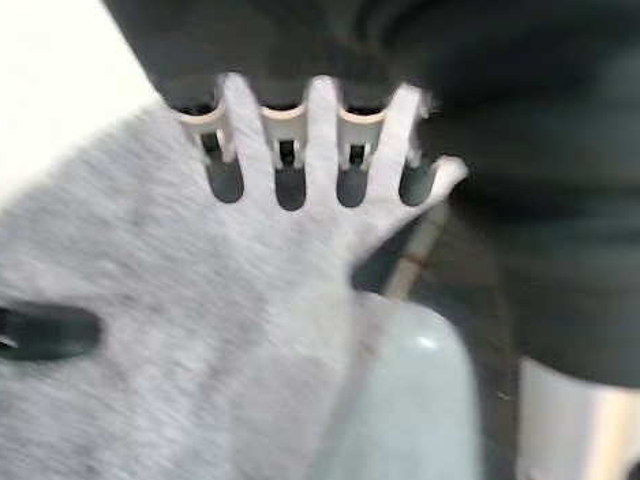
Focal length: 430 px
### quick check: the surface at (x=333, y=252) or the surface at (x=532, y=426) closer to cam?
the surface at (x=532, y=426)

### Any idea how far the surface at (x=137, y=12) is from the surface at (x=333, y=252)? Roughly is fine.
around 0.65 m

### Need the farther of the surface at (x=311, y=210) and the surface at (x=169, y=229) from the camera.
the surface at (x=311, y=210)

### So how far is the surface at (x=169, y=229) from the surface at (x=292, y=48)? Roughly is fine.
around 0.59 m

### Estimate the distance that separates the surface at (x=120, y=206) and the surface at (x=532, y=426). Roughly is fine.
around 0.63 m

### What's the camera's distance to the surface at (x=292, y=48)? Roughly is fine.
around 0.08 m

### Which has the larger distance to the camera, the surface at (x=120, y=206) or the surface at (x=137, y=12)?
the surface at (x=120, y=206)

